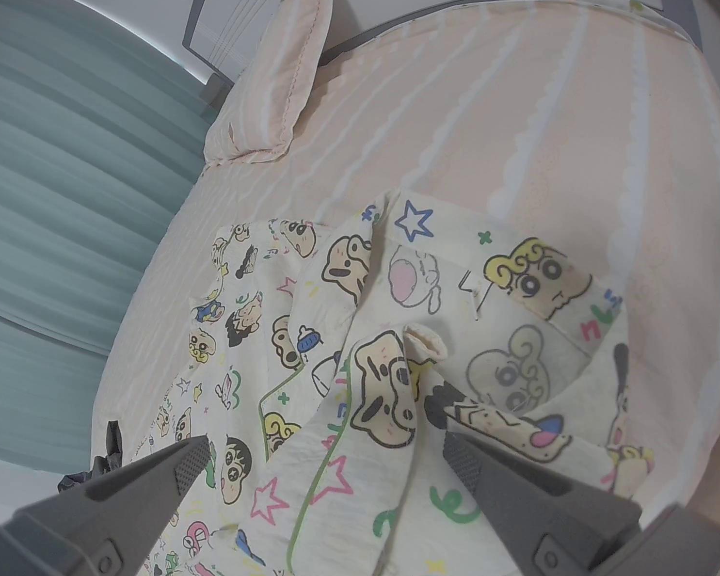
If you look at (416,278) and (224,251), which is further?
(224,251)

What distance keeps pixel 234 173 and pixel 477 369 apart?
2.007 feet

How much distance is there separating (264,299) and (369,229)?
0.108 meters

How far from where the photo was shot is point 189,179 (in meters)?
1.209

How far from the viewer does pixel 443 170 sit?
188 millimetres

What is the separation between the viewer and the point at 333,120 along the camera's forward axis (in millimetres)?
343

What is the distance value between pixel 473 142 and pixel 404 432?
20.9 cm

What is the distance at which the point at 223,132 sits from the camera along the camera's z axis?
53.7 cm

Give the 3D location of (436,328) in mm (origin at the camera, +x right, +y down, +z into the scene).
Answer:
(42, 21, 135)

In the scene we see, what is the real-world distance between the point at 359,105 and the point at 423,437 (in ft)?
1.285

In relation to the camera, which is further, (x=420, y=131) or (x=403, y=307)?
(x=420, y=131)

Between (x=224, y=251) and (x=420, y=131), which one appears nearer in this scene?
(x=420, y=131)

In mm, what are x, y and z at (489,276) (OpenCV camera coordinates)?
(67, -7, 125)

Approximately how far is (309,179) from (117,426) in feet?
2.402

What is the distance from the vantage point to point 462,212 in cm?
13.4

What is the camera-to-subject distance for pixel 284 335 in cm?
18.2

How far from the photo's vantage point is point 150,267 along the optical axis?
34.80 inches

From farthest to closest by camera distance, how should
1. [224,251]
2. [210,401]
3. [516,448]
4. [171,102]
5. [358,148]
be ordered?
[171,102]
[224,251]
[358,148]
[210,401]
[516,448]

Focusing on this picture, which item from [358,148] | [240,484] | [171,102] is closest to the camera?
[240,484]

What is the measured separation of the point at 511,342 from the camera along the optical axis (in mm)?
110

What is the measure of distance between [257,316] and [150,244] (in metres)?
1.481

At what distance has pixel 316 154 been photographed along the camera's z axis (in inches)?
12.44

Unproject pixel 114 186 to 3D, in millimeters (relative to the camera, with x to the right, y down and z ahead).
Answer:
(-1271, -594, 909)
